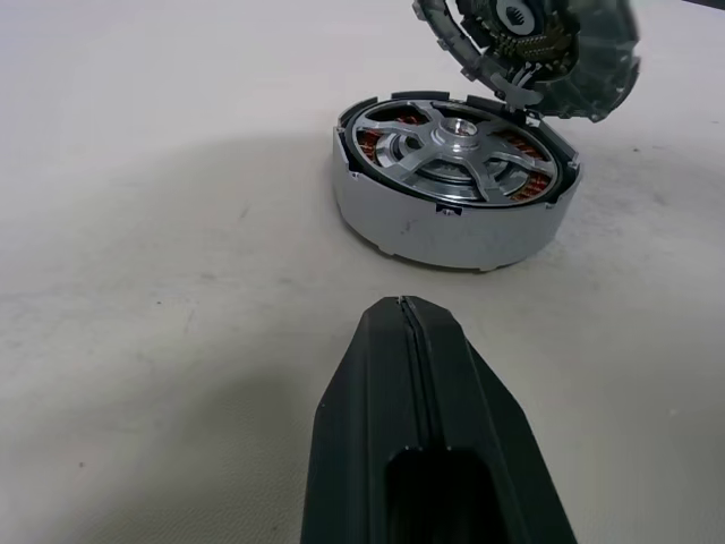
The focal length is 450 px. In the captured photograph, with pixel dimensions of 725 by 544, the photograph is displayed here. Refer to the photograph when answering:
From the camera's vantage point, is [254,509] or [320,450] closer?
[320,450]

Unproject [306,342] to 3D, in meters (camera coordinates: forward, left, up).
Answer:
(0.127, 0.016, -0.021)

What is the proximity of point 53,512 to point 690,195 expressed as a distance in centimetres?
25.7

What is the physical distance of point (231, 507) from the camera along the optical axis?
9.4 centimetres

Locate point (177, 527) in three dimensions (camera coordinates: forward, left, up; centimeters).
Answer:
(9.1, 3.8, -5.4)

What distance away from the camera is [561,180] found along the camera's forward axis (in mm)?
160

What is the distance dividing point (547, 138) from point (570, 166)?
18 mm

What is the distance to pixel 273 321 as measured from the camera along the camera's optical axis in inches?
5.23

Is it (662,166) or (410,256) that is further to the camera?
(662,166)

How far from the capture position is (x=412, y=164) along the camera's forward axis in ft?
0.52

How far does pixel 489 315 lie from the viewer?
0.465ft

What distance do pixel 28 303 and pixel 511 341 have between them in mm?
146

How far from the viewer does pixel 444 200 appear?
0.14 meters

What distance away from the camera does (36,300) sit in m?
0.13

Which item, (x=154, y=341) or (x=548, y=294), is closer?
(x=154, y=341)

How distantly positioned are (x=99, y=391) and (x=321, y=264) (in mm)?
75

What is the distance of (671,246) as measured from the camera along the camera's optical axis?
17.3 centimetres
